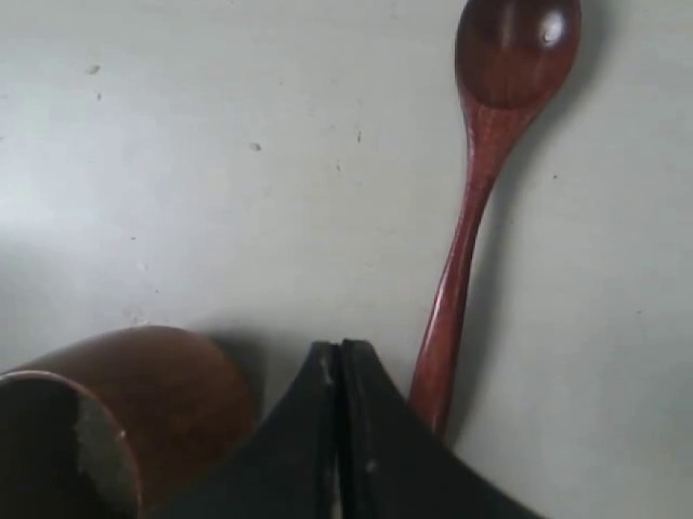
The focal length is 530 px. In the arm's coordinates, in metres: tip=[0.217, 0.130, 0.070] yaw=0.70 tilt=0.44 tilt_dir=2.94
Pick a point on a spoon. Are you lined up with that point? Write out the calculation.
Spoon: at (515, 48)
Where the gripper would land: (399, 320)
Error right in the image: about 0.038 m
Error up in the image: about 0.095 m
Image right, in the arm's axes = (cos(yaw), sin(yaw)) = (cos(0.70), sin(0.70)) = (0.765, 0.644)
Image up, in the arm's axes = (-sin(yaw), cos(yaw)) = (-0.644, 0.765)
Move = error right * image right + error up * image up = 0.038 * (0.765, 0.644) + 0.095 * (-0.644, 0.765) = (-0.032, 0.097) m
New position = tip + move = (0.217, 0.130) + (-0.032, 0.097) = (0.185, 0.227) m
Length of the move = sqrt((-0.032)^2 + 0.097^2) = 0.102 m
Lined up (within 0.02 m)? 0.102 >= 0.02, so no
